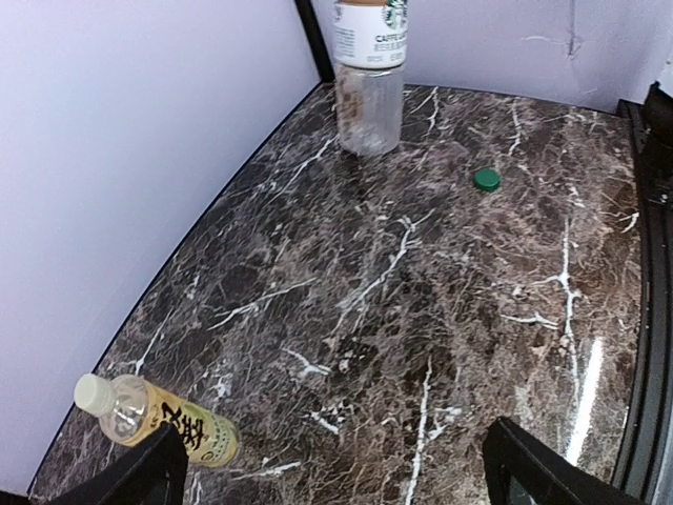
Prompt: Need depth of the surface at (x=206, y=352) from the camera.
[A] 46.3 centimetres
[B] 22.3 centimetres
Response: A

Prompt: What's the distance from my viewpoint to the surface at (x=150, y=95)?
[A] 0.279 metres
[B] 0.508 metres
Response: B

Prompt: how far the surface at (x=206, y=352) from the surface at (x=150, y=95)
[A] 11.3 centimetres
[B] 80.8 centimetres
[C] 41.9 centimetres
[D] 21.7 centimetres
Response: C

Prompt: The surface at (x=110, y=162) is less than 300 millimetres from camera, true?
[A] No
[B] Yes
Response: A

